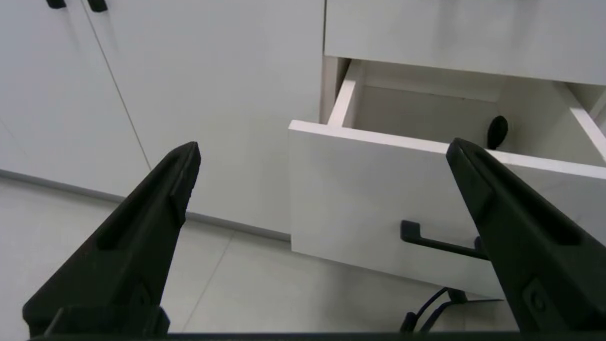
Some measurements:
the point at 201,261 distance from lens (inches): 30.4
the point at 221,165 distance from lens (inches): 24.9
the point at 87,45 distance from lens (inches): 21.4
the point at 333,319 distance from lens (inches): 26.6
the point at 20,226 distance from lens (inches): 33.9
the point at 148,215 distance from lens (inches): 3.5
distance the point at 374,300 to the point at 148,215 (inches): 27.3
measured distance the point at 333,319 to the point at 221,165 (inches): 15.4
